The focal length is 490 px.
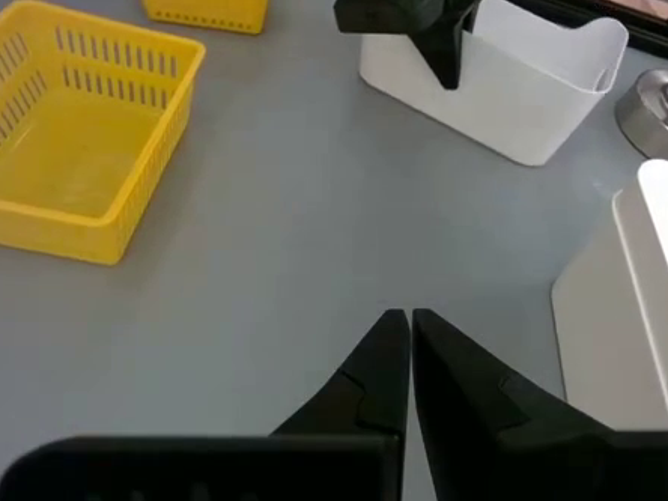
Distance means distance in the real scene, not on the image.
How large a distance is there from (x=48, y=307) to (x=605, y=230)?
295 millimetres

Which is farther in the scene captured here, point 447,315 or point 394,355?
point 447,315

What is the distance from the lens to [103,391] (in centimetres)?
23.9

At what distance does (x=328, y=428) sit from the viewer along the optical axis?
0.198 ft

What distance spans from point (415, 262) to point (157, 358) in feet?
0.525

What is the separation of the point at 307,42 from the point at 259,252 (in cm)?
22.7

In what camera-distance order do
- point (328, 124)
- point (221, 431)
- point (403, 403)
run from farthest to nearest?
1. point (328, 124)
2. point (221, 431)
3. point (403, 403)

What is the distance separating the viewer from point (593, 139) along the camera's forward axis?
0.427 m

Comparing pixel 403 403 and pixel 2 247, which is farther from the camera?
pixel 2 247

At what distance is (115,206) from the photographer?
0.773 ft

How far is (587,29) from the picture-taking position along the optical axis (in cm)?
41.3

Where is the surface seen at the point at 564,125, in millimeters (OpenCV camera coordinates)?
(173, -93, 358)

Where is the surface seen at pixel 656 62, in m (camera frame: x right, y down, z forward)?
(0.365, -0.213, 0.531)

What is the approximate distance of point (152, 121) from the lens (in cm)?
34.3

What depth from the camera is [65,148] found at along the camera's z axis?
0.317 metres

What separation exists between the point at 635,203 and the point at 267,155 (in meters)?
0.230

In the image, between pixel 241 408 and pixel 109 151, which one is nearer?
pixel 241 408

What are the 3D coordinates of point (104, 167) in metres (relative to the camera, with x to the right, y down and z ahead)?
(-0.140, -0.050, 0.314)

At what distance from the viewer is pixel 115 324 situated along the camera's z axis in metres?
0.260

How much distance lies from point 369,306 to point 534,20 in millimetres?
327

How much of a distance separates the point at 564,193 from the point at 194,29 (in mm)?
328

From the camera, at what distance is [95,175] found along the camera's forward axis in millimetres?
310

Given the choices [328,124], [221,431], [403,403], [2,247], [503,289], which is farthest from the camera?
[328,124]
